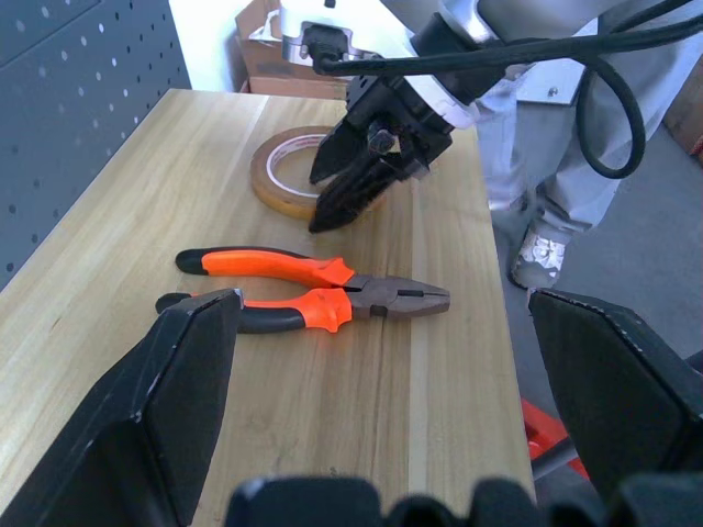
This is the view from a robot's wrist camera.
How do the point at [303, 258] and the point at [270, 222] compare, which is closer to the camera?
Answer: the point at [303, 258]
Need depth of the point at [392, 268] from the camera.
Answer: 10.6 in
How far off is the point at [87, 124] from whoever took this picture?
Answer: 12.5 in
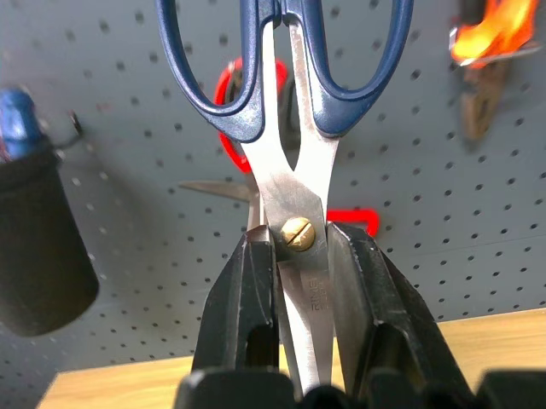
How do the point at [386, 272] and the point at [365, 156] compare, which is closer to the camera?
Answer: the point at [386, 272]
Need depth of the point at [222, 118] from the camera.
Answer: 3.9 in
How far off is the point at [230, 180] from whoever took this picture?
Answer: 10.6 in
